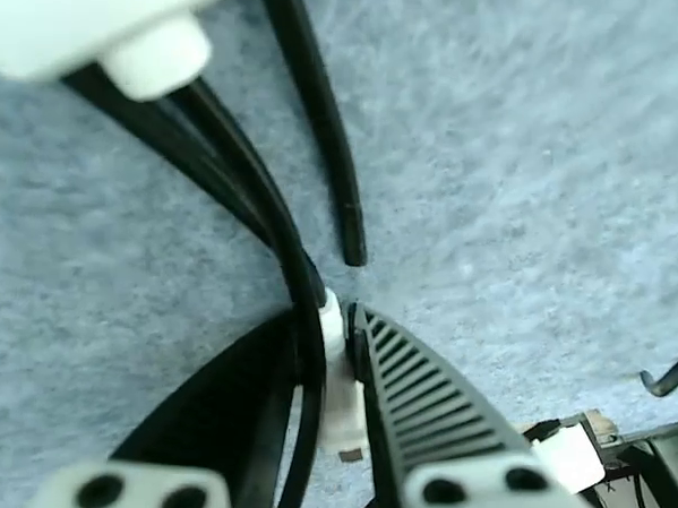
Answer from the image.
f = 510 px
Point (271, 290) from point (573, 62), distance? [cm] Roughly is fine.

Approx. 7 centimeters

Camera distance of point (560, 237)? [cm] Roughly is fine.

Approx. 12 centimeters

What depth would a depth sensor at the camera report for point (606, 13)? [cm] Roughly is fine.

Approx. 8 centimeters

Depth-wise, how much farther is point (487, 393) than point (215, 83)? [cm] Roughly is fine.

Approx. 11 centimeters

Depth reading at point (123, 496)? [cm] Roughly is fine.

Approx. 7 centimeters

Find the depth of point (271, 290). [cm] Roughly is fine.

Approx. 11 centimeters

